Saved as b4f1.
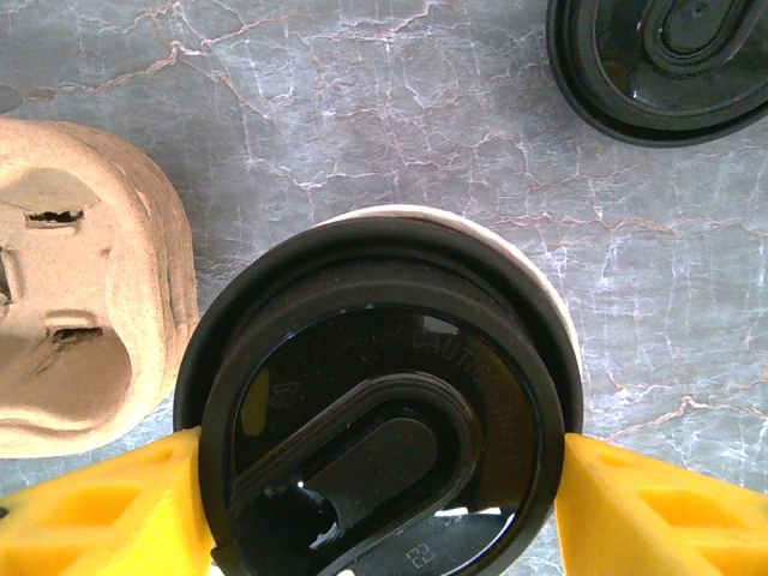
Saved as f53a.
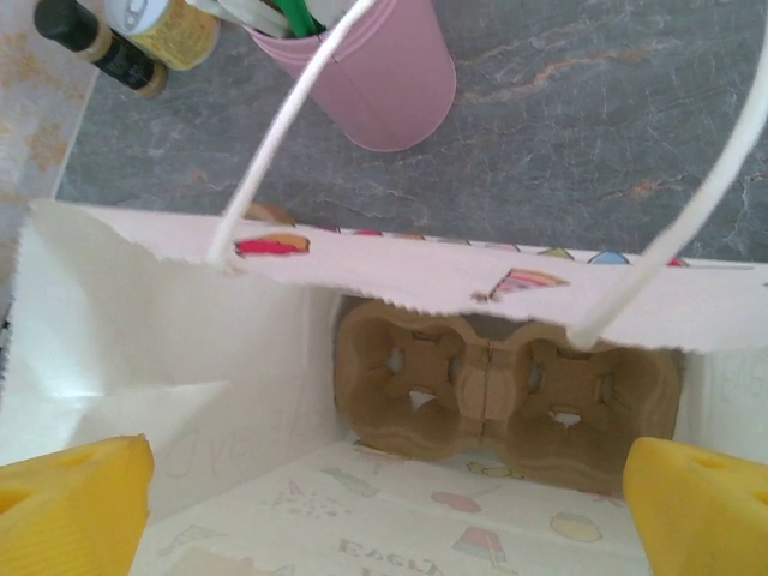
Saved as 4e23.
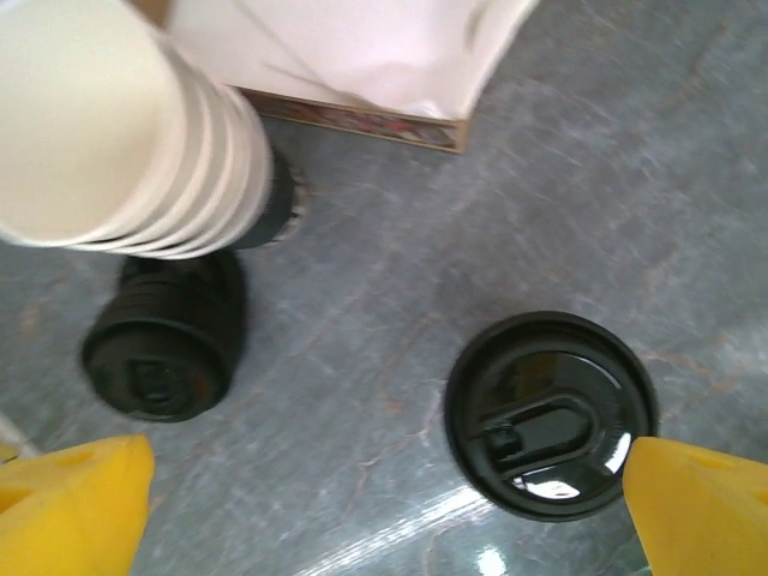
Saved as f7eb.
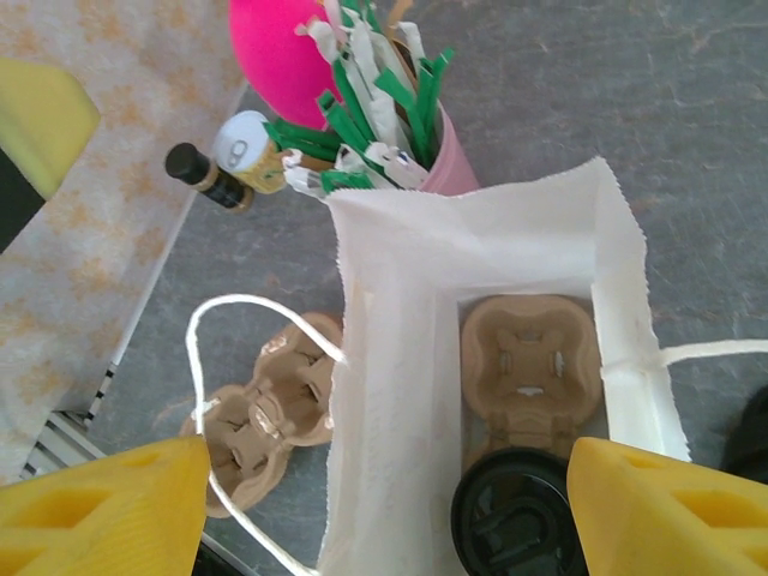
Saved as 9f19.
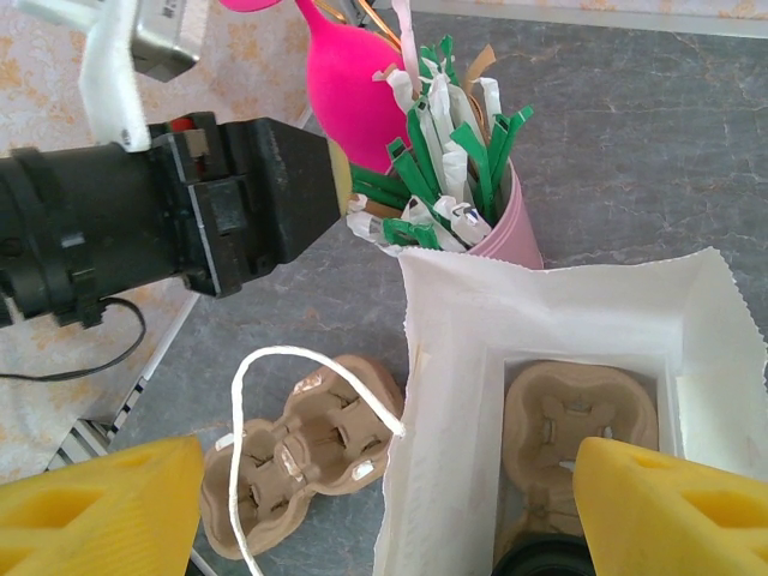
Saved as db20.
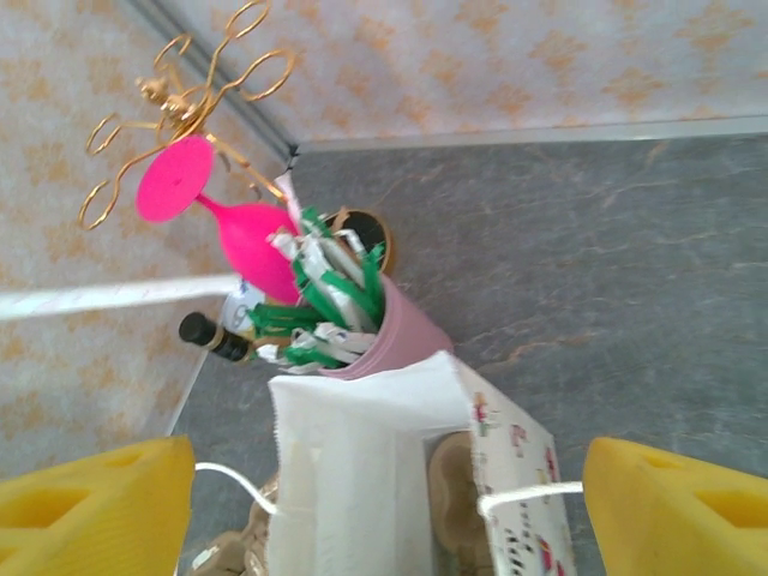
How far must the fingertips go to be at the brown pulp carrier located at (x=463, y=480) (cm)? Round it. 38 cm
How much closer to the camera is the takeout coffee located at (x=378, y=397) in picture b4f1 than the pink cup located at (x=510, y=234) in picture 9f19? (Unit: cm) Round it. 24 cm
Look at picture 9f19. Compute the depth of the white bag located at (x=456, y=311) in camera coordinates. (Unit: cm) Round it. 24 cm
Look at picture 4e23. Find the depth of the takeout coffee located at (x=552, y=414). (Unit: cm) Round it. 18 cm
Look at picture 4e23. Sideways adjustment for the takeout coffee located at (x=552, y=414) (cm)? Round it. Right: 6 cm
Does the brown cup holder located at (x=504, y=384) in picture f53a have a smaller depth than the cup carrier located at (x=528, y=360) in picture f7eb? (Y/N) Y
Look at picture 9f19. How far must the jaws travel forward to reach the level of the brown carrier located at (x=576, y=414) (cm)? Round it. 22 cm
